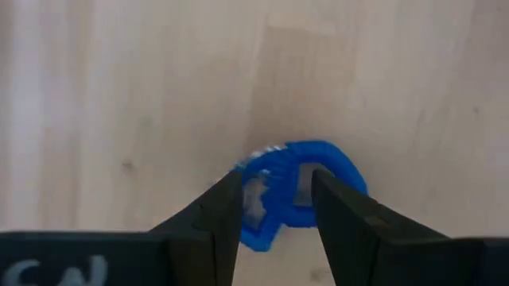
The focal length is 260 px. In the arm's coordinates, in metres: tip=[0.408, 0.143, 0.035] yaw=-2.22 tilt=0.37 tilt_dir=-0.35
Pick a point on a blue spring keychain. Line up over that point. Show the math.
Blue spring keychain: pixel (293, 183)
Spot straight below the gripper: (280, 180)
Gap right in the picture: about 0.006 m
Gap up in the picture: about -0.002 m
Picture right, in the arm's axes = (cos(yaw), sin(yaw)) = (cos(-2.22), sin(-2.22)) = (-0.605, -0.797)
Picture up, in the arm's axes = (-sin(yaw), cos(yaw)) = (0.797, -0.605)
Move = gap right * picture right + gap up * picture up = 0.006 * (-0.605, -0.797) + (-0.002) * (0.797, -0.605) = (-0.005, -0.004) m
New position = tip + move = (0.408, 0.143) + (-0.005, -0.004) = (0.403, 0.139) m
Distance to move = sqrt((-0.005)^2 + (-0.004)^2) = 0.006 m
Lined up already (within 0.02 m)? 0.006 < 0.02, so yes
